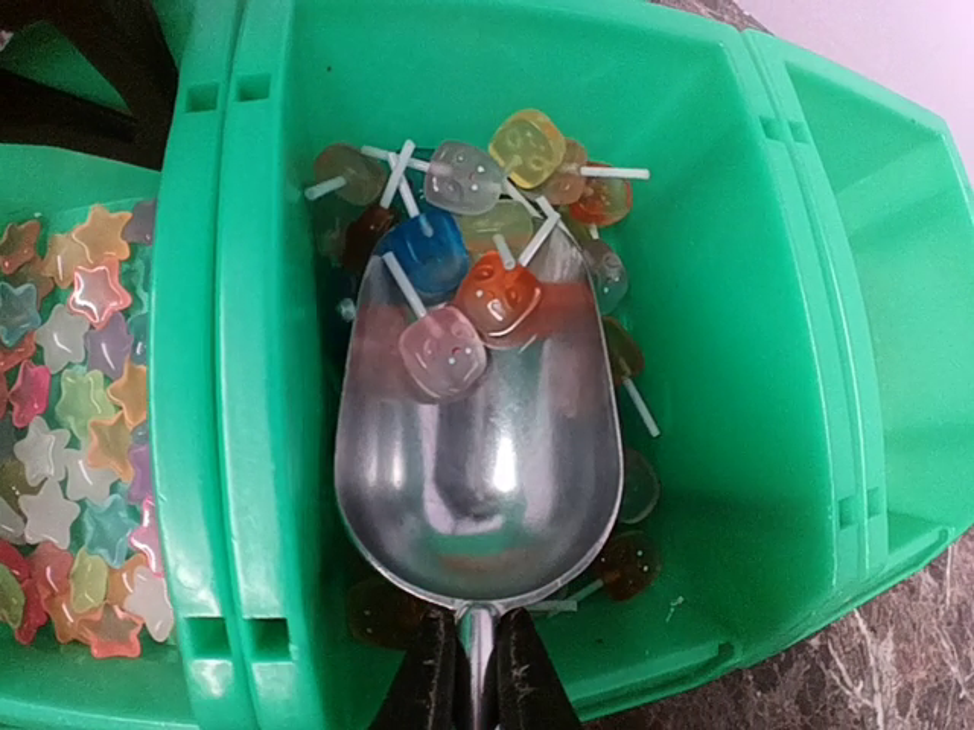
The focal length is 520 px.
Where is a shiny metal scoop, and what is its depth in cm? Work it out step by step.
Location: (478, 501)
Opposite edges: (340, 506), (620, 464)
Apparent size = sqrt((620 - 340)^2 + (506 - 464)^2) = 283 px
Real size ≈ 6.0 cm
Depth = focal length * real size / apparent size = 520 * 6.0 / 283 = 11.0 cm
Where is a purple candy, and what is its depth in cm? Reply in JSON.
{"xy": [110, 342], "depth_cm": 12.7}
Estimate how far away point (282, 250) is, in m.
0.08
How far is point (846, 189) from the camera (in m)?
0.17
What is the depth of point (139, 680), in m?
0.10
